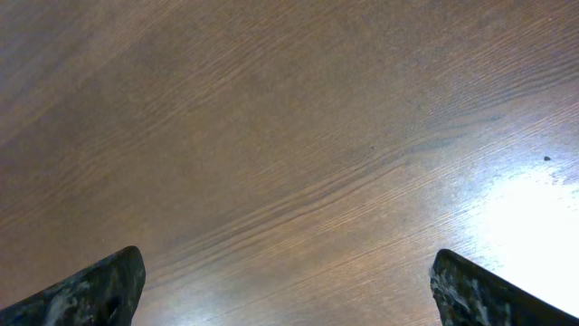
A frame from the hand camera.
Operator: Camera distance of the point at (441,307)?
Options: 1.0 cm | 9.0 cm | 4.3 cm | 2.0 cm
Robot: 9.0 cm
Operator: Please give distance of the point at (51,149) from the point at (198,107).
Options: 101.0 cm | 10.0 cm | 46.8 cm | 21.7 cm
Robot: 21.7 cm
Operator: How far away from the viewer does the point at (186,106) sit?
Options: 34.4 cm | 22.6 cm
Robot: 34.4 cm
